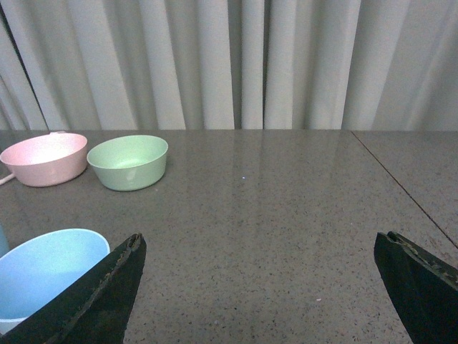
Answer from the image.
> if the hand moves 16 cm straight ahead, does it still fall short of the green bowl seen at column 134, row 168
Yep
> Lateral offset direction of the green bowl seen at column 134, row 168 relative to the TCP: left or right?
Left
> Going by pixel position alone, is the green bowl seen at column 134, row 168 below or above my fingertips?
Above
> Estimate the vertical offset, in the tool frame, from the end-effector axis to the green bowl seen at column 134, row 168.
Down: 11.4 cm
